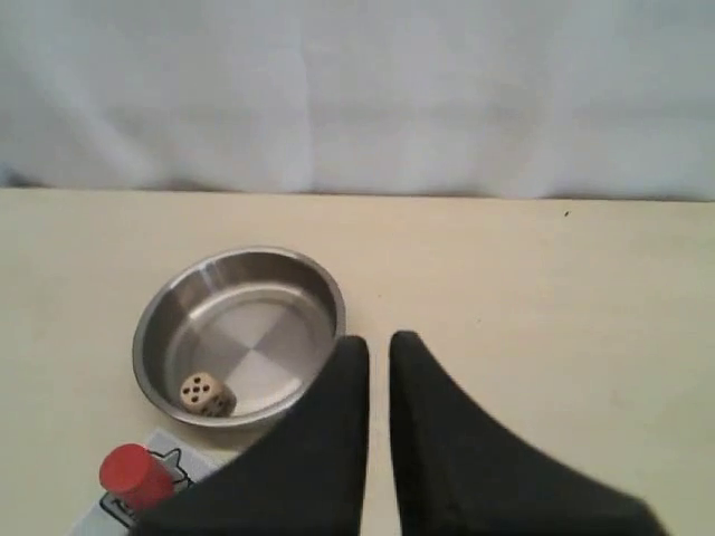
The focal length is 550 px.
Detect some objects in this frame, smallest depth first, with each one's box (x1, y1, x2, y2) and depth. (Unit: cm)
red cylinder: [99, 443, 173, 510], 37.9 cm
white card: [68, 429, 217, 536], 41.5 cm
wooden dice: [180, 372, 236, 417], 44.0 cm
metal bowl: [133, 247, 345, 428], 51.7 cm
white curtain: [0, 0, 715, 199], 51.7 cm

